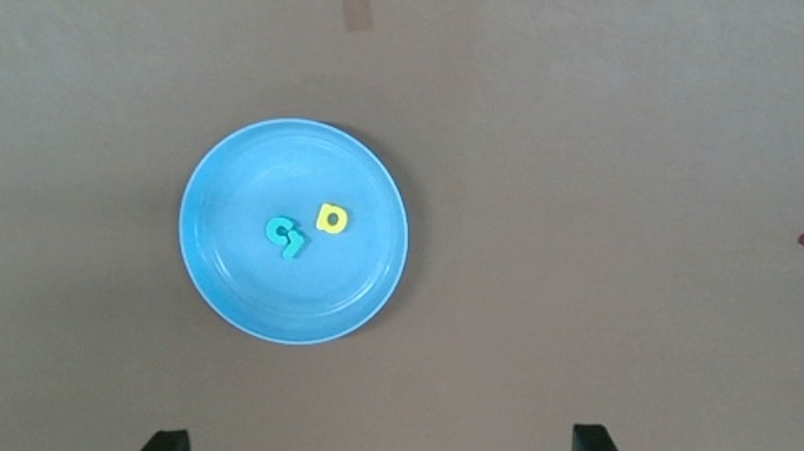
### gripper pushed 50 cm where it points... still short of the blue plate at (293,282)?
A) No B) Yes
A

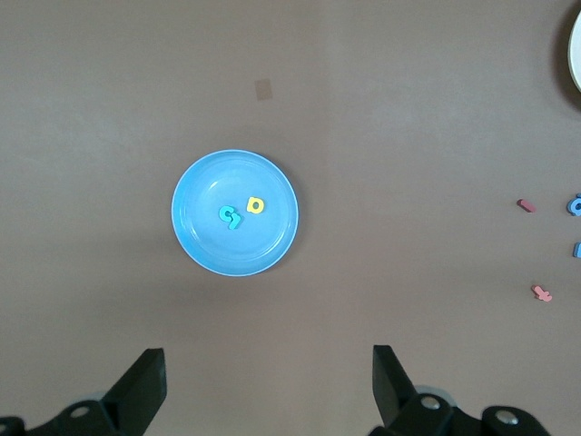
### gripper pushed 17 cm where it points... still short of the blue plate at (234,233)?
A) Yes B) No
A

